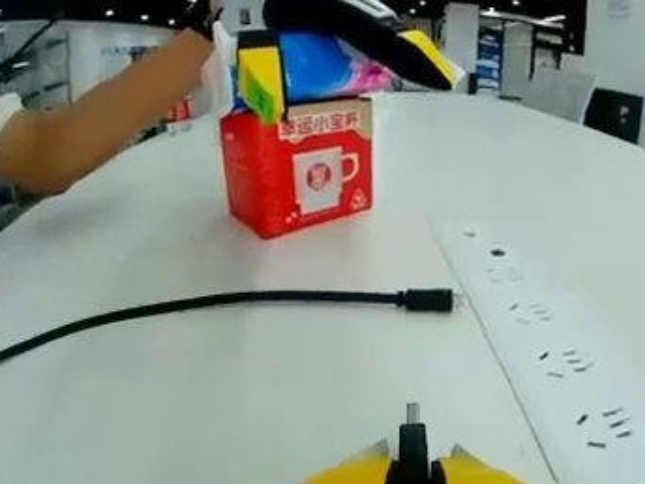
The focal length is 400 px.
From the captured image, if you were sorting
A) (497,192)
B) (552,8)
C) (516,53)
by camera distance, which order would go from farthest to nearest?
(516,53), (552,8), (497,192)

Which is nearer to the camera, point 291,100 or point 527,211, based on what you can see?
point 291,100

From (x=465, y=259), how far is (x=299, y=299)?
11.7 centimetres

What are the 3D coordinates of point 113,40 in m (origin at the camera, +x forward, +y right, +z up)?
(4.569, -3.137, 2.817)

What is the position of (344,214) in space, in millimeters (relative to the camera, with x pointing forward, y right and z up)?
(343, 18, 23)

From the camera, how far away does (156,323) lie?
0.221 meters

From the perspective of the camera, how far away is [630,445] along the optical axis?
0.107 meters

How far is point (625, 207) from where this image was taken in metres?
0.340

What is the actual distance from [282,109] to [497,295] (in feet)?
0.521

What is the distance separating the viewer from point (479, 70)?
540.2 cm

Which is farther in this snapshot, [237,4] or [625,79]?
[625,79]

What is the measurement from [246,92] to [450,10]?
254.46 inches

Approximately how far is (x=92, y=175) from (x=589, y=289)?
29.04 inches

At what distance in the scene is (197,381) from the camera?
176mm

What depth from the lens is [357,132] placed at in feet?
1.051

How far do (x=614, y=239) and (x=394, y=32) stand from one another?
248 millimetres

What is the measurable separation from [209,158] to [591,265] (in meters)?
0.547

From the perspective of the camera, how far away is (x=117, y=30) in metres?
4.604

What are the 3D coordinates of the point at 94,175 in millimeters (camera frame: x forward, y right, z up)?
(617, -412, 119)

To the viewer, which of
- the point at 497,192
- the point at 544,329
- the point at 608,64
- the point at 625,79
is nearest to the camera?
the point at 544,329

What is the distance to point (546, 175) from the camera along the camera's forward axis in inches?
17.48

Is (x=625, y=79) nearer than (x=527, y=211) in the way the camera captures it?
No

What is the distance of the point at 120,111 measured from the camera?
0.345 m
